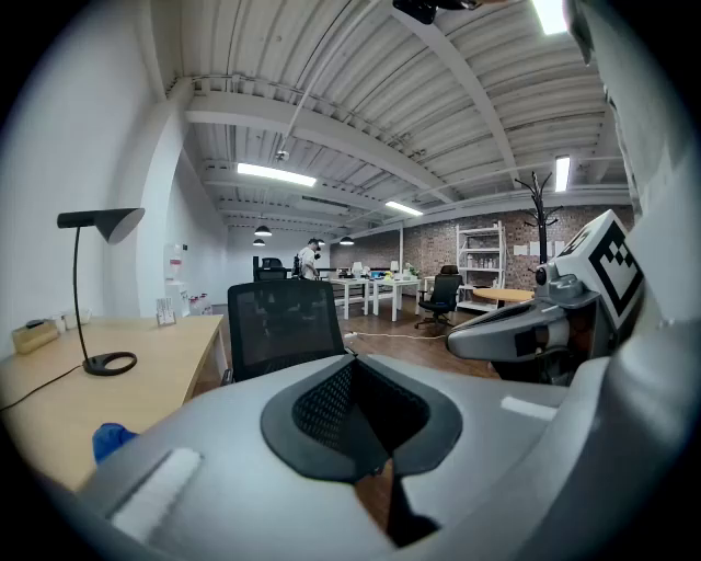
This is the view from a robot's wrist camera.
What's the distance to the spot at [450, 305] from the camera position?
It's 2.41 m away.

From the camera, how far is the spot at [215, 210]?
The camera is 3.49 m from the spot at [215, 210].

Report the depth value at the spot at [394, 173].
About 2.56 m from the camera.

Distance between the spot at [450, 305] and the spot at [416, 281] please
roughly 0.95 m

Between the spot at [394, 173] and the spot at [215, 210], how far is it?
That's roughly 4.45 m.

